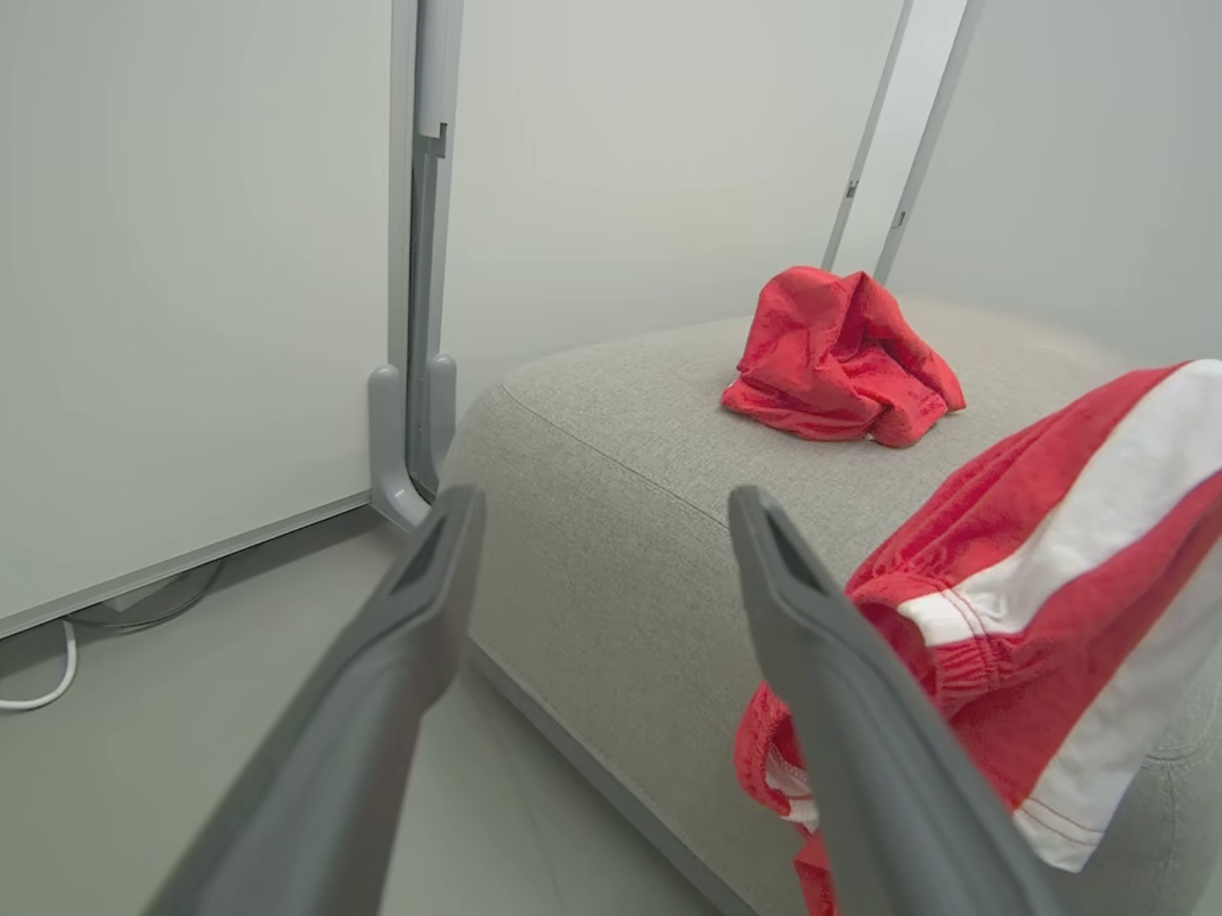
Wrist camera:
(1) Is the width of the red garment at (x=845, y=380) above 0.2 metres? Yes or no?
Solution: no
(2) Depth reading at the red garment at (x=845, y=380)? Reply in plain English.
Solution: Relative to the camera, the red garment at (x=845, y=380) sits at a depth of 0.427 metres.
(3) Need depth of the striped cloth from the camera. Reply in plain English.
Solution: From where the picture was taken, the striped cloth is about 0.181 metres away.
